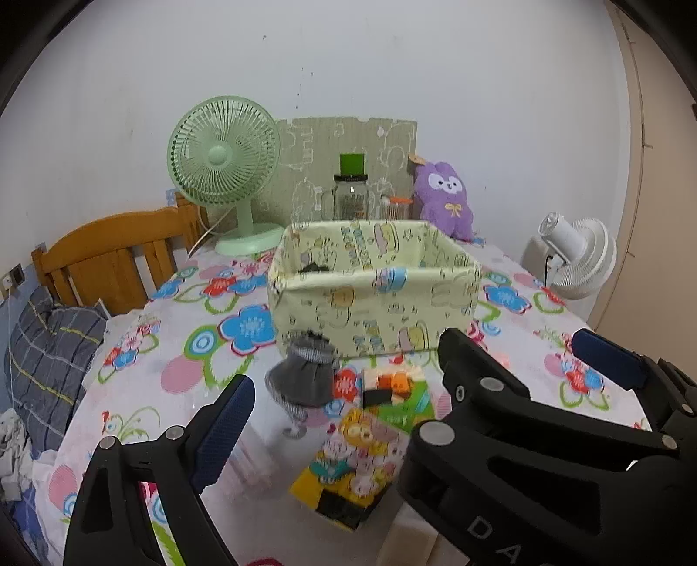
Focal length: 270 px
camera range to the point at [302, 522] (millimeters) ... 134
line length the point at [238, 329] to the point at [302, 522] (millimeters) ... 235
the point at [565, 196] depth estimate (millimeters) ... 685
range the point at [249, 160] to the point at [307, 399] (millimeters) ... 398
